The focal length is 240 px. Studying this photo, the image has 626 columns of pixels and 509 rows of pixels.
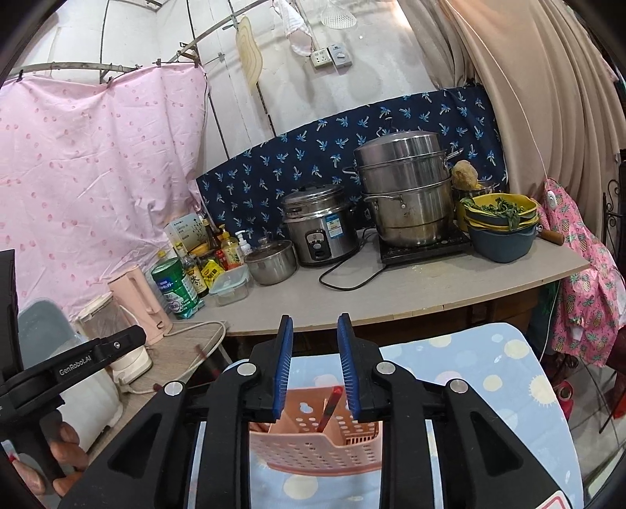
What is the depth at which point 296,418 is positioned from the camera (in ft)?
0.918

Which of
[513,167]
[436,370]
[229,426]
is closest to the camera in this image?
[229,426]

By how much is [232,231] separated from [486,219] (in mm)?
1128

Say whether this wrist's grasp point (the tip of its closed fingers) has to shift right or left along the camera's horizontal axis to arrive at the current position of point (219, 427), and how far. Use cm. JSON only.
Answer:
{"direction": "left", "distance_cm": 2.6}

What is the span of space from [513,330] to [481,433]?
1.529 feet

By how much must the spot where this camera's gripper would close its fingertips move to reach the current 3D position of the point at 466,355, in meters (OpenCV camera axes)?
(0.274, 0.131, 0.225)

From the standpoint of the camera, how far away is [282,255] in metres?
0.830

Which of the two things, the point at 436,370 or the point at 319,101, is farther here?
the point at 319,101

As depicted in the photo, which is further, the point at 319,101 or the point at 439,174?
the point at 319,101

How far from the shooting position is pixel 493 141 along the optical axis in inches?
26.02

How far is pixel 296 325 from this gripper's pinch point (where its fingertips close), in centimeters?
46.4

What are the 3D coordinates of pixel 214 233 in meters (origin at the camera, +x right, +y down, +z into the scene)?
(-0.471, -0.141, 1.068)

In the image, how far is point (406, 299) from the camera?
534 mm

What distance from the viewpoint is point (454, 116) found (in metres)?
0.725

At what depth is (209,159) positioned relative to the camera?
1155 millimetres

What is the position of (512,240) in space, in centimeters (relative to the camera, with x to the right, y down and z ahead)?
(49.4, -5.7, 45.4)

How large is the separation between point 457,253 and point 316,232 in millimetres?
456

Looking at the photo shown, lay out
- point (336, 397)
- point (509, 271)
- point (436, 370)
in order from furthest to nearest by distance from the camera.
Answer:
1. point (509, 271)
2. point (436, 370)
3. point (336, 397)

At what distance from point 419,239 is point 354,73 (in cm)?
83.2

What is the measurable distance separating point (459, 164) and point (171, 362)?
3.400ft

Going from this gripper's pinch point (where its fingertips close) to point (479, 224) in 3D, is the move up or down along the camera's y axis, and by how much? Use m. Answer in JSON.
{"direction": "up", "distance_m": 0.136}

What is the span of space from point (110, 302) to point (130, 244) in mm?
333

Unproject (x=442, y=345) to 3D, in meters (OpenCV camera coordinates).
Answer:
(0.246, 0.160, 0.402)

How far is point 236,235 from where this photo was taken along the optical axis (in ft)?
3.612

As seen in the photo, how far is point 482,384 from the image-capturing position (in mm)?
284

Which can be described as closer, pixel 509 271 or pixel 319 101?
pixel 509 271

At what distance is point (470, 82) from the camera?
65.3 cm
